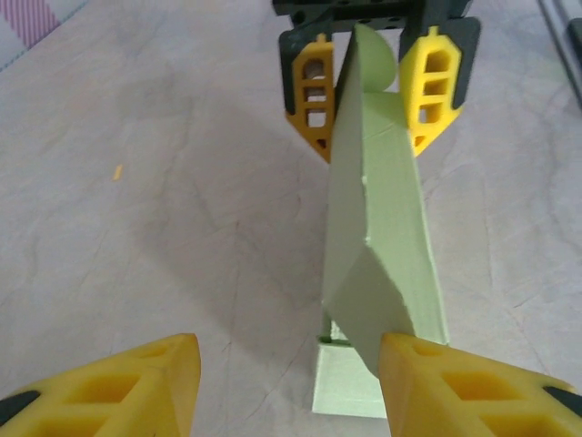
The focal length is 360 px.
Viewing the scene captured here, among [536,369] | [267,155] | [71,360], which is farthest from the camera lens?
[267,155]

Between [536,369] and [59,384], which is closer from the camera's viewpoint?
[59,384]

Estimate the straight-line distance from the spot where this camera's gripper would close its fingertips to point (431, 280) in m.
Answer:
0.061

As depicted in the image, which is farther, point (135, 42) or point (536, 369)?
point (135, 42)

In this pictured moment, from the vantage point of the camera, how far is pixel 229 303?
0.803ft

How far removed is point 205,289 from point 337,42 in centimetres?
35.3

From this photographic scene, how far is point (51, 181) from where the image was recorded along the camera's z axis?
343 millimetres

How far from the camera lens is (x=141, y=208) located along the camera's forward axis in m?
0.309

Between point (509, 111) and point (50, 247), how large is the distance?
42.9 centimetres

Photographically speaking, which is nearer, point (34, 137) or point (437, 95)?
point (437, 95)

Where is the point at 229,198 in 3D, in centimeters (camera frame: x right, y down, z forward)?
(-4.8, -1.8, 30.5)

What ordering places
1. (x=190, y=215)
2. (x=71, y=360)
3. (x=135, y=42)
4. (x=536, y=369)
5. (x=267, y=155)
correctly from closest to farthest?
1. (x=536, y=369)
2. (x=71, y=360)
3. (x=190, y=215)
4. (x=267, y=155)
5. (x=135, y=42)

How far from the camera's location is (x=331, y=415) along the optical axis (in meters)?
0.197

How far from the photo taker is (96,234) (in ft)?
0.971

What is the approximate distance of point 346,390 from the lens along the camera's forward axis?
0.504 ft

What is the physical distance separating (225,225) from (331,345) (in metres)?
0.182

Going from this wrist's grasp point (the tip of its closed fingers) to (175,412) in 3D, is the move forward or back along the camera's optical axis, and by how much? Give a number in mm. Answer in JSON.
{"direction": "back", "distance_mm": 17}

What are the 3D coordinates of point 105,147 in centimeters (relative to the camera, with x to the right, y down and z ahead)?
(-18.7, -7.4, 36.7)

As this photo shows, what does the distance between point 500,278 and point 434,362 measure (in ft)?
0.647

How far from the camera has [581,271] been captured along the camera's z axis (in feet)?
0.762

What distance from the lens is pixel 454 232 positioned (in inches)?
10.26

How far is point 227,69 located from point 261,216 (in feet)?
0.783

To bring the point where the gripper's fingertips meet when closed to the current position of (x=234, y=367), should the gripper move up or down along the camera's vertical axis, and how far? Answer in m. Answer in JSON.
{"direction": "down", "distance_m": 0.055}

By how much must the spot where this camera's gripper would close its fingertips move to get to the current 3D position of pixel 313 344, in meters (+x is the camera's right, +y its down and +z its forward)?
(0.016, 0.043, 0.130)

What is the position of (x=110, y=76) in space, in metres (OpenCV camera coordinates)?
(-0.226, -0.184, 0.457)

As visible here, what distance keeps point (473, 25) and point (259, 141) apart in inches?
8.65

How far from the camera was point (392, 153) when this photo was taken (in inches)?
6.57
